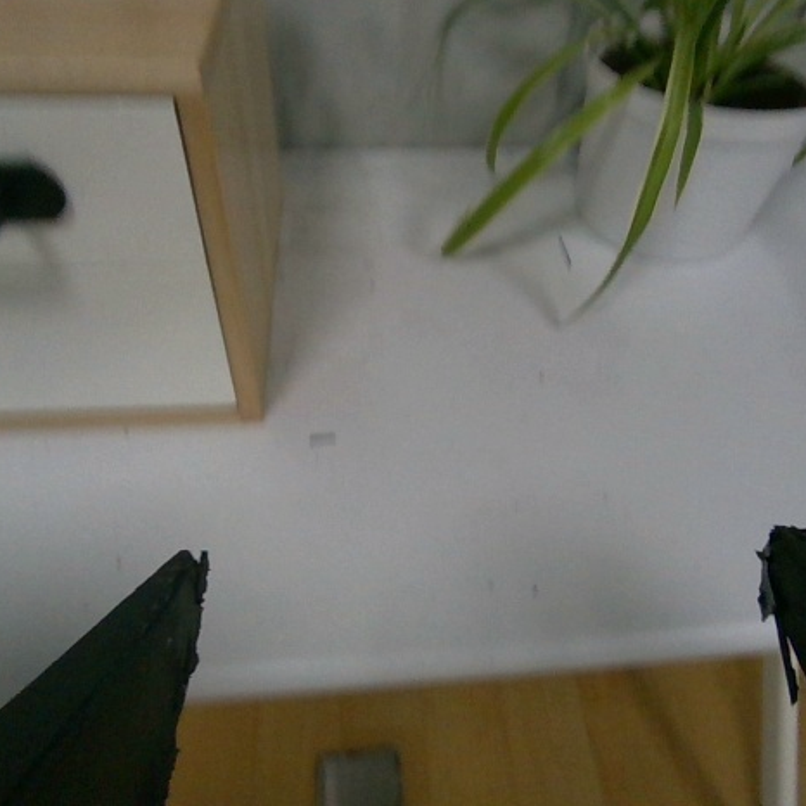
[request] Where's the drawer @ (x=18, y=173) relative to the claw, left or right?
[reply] left
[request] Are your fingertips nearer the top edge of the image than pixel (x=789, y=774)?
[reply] yes
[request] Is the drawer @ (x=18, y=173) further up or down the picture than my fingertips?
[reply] up
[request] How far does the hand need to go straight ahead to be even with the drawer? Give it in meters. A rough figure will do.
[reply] 0.21
